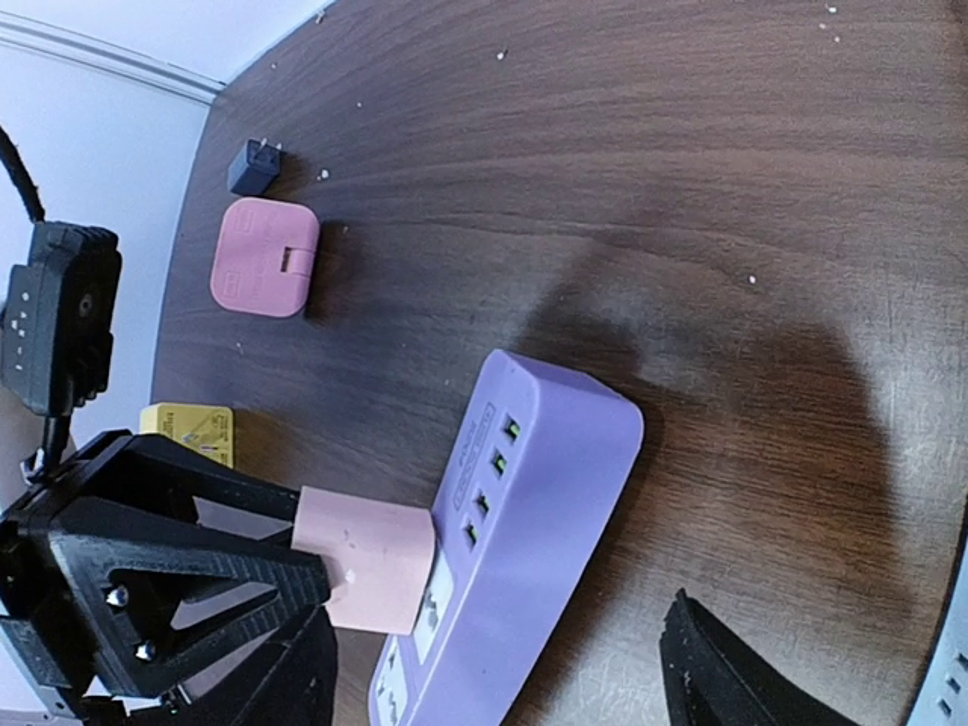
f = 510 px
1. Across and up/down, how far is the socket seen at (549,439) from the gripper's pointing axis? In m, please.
0.012 m to the right and 0.020 m up
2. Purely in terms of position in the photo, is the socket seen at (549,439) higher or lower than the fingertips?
higher
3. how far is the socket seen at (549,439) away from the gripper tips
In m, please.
about 0.048 m
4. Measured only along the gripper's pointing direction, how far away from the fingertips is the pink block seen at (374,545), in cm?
about 4.2 cm
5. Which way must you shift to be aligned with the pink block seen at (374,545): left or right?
left
